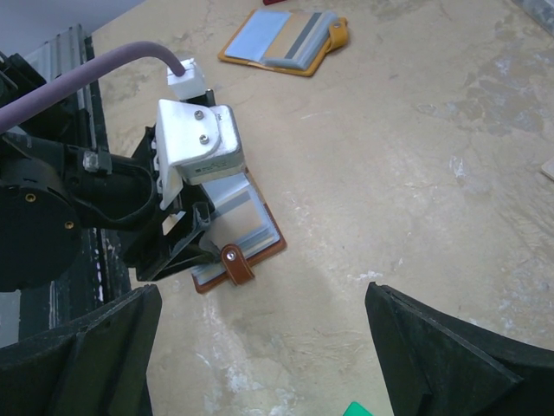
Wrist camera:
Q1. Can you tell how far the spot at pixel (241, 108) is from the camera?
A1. 49.0 centimeters.

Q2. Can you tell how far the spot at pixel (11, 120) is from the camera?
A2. 14.7 centimeters.

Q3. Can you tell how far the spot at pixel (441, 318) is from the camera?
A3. 10.1 centimeters.

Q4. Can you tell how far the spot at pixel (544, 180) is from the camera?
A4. 33.0 centimeters.

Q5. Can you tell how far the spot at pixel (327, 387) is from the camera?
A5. 30.4 centimeters.

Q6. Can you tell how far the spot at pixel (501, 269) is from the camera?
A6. 30.7 centimeters.

